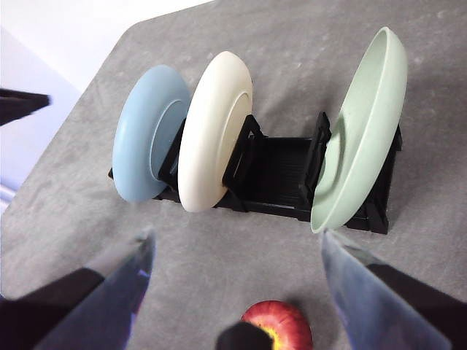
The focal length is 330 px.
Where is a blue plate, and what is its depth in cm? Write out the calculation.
Position in the image: (155, 109)
Edges: (129, 200), (167, 66)
Apparent size = sqrt((167 - 129)^2 + (200 - 66)^2) = 139 px
Physical size: about 18.1 cm
Depth = focal length * physical size / apparent size = 330 * 18.1 / 139 = 43.0 cm
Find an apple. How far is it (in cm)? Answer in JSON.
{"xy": [279, 319], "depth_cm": 31.7}
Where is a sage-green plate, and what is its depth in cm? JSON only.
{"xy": [376, 89], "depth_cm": 23.0}
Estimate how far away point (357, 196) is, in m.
0.25
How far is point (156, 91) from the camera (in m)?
0.40
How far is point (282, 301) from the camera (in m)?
0.36
